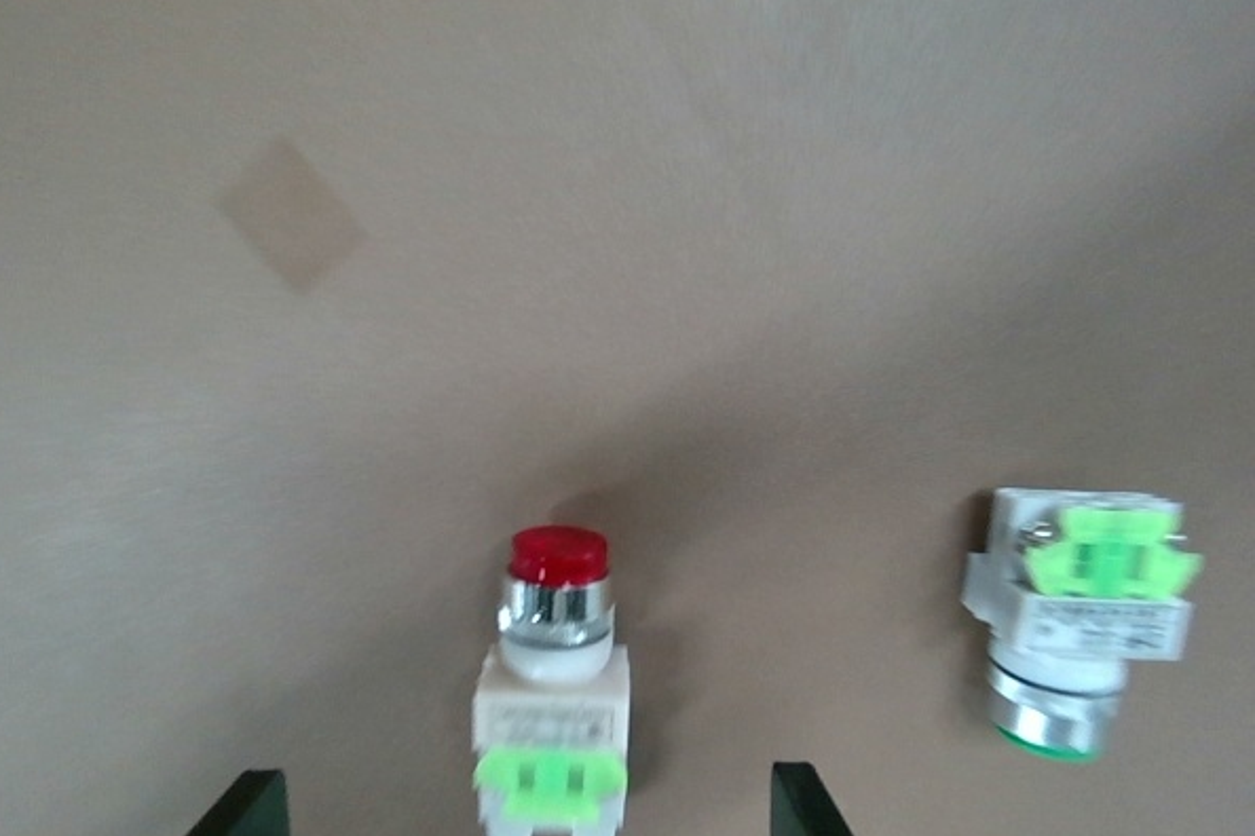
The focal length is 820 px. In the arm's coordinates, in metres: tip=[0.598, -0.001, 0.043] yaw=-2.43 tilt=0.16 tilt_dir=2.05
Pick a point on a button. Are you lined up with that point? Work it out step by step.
Button: pixel (556, 687)
Where the gripper would land: (546, 710)
Error right in the image ≈ 0.003 m
Error up in the image ≈ 0.004 m
Image right, in the arm's axes = (cos(yaw), sin(yaw)) = (cos(-2.43), sin(-2.43)) = (-0.757, -0.653)
Image up, in the arm's axes = (-sin(yaw), cos(yaw)) = (0.653, -0.757)
Move = error right × image right + error up × image up = 0.003 × (-0.757, -0.653) + 0.004 × (0.653, -0.757) = (0.000, -0.005) m
Target = tip + move = (0.598, -0.001) + (0.000, -0.005) = (0.598, -0.006) m
Distance to move = √(0.000² + (-0.005)²) = 0.005 m
Lined up (within 0.02 m)? 0.005 < 0.02, so yes
